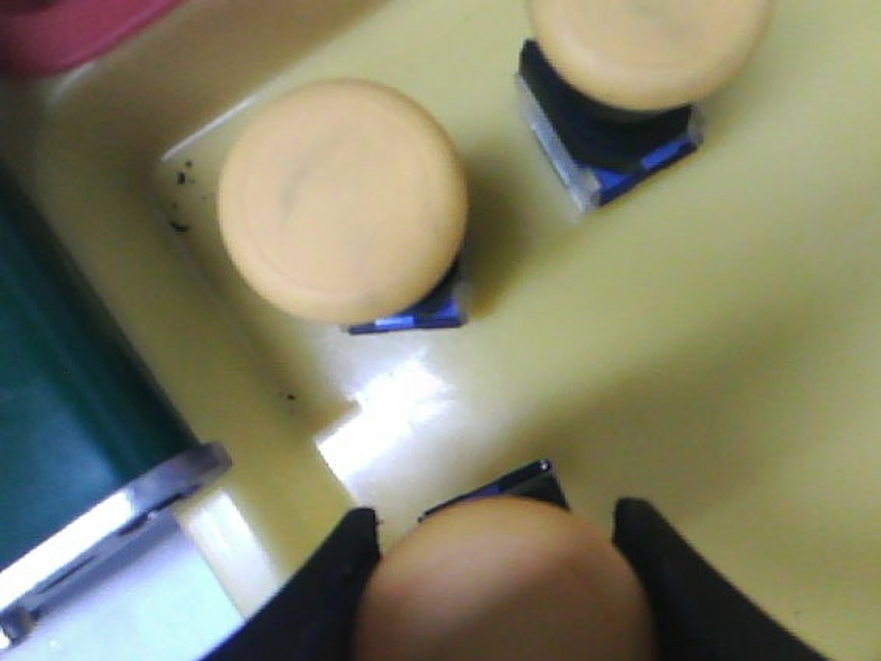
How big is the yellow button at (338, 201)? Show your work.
Physical span ≈ 3.8 cm
Edges: (218, 201), (466, 201)
Span in pixels = 466 - 218 = 248 px
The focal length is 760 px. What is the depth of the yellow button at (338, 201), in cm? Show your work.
Depth = focal length × physical span / span in pixels = 760 × 3.8 / 248 = 11.6 cm
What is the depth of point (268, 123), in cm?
11.8
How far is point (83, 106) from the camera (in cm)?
17.0
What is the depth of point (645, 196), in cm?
19.0
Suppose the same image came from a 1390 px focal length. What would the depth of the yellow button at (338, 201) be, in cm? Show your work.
Depth = focal length × physical span / span in pixels = 1390 × 3.8 / 248 = 21.3 cm
